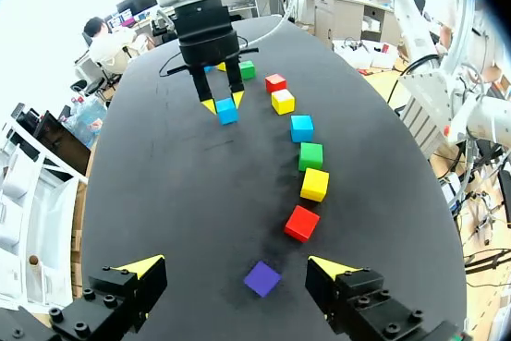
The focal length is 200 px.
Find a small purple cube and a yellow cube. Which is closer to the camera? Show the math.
Small purple cube: pixel (261, 278), depth ≈ 19.2 cm
Yellow cube: pixel (315, 183), depth ≈ 22.5 cm
Comparison: 19.2 < 22.5
Closer: small purple cube
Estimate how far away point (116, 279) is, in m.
0.06
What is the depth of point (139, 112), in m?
0.41
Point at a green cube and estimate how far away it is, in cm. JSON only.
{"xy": [311, 152], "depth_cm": 24.5}
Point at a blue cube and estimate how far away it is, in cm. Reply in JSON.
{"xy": [227, 114], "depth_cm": 30.9}
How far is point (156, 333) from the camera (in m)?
0.20
